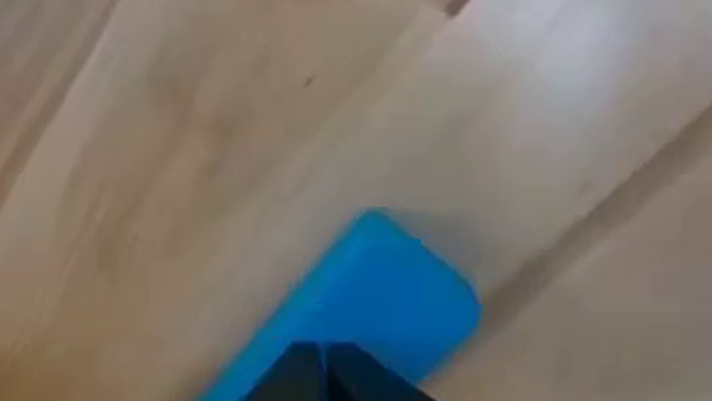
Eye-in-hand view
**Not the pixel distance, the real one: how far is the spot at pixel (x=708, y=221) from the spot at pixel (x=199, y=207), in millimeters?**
roughly 86 mm

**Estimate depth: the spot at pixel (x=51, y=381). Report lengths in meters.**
I'd say 0.136 m.

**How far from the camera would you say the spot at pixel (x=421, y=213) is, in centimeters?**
It's roughly 11.8 cm from the lens.

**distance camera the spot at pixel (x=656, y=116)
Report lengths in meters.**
Roughly 0.110 m.

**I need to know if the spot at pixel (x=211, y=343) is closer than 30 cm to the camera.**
Yes

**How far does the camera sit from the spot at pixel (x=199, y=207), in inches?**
The camera is 4.7 in from the spot at pixel (x=199, y=207).

